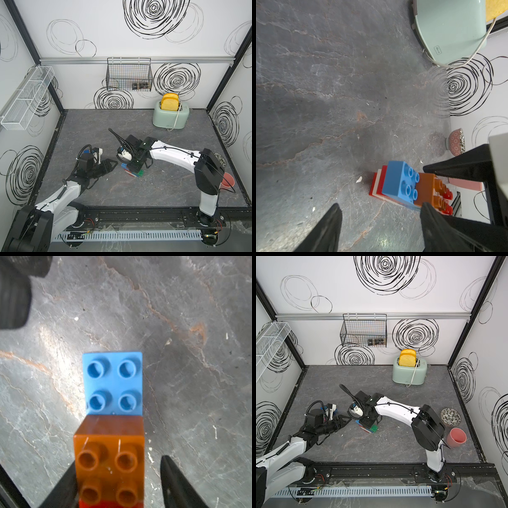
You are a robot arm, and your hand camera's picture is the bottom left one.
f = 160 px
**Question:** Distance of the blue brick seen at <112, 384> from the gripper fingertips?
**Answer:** 1.9 inches

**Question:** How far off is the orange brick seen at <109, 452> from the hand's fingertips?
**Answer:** 1.3 inches

